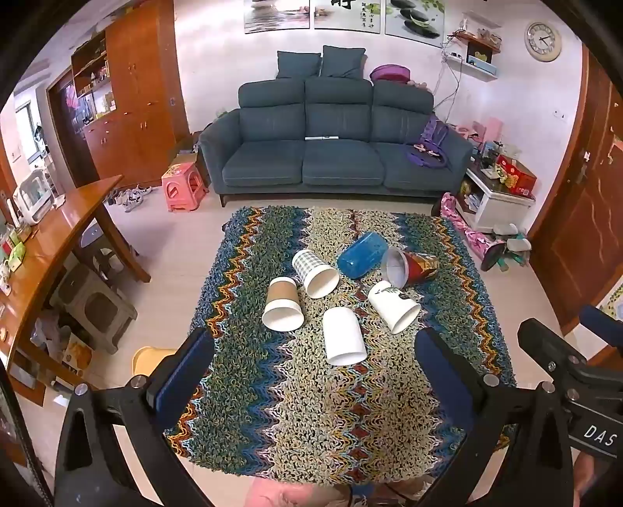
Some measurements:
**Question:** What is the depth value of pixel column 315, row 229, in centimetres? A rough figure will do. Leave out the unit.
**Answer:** 61

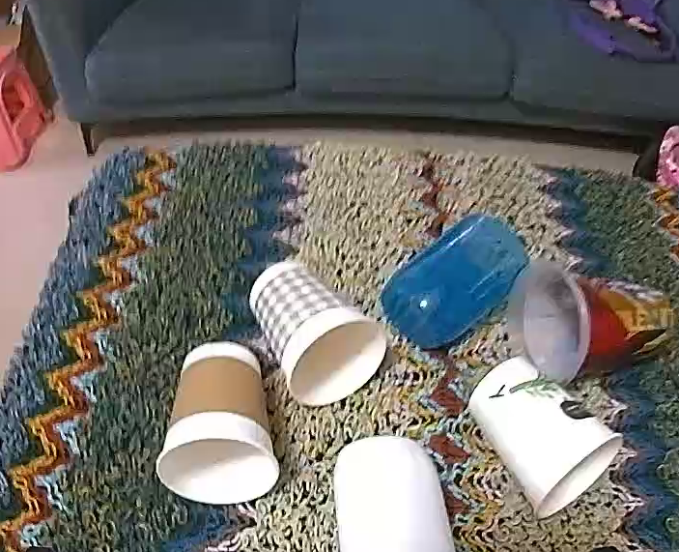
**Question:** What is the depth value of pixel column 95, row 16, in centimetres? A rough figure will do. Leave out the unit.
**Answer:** 152

